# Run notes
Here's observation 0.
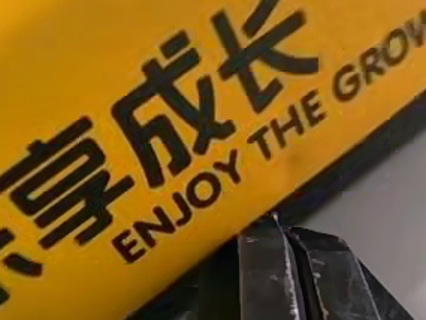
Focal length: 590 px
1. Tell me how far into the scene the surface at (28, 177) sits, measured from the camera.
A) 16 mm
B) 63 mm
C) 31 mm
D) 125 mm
B
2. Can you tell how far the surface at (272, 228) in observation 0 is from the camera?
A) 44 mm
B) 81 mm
B
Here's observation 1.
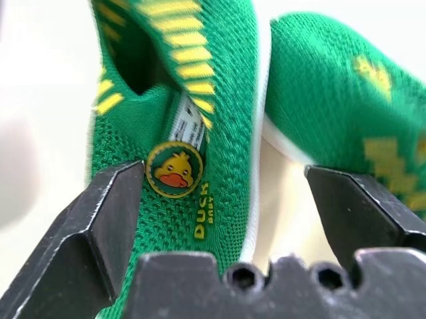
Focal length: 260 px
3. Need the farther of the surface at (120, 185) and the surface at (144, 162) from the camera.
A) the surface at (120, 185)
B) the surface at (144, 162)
B
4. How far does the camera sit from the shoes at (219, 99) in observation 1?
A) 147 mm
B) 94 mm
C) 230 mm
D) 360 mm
B
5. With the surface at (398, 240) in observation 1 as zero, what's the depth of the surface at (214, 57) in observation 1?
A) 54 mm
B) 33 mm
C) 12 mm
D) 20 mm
B
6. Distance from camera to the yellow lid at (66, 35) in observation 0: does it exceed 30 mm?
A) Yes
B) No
A
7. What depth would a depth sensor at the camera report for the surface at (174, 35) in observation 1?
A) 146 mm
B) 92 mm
B
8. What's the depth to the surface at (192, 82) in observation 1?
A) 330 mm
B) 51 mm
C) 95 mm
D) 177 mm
C
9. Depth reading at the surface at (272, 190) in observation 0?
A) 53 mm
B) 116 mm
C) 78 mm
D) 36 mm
C
